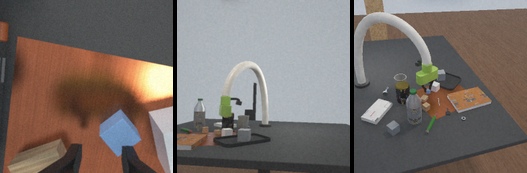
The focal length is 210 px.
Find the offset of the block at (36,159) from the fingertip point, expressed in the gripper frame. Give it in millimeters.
It's 50 mm to the left, 11 mm down and 8 mm forward.

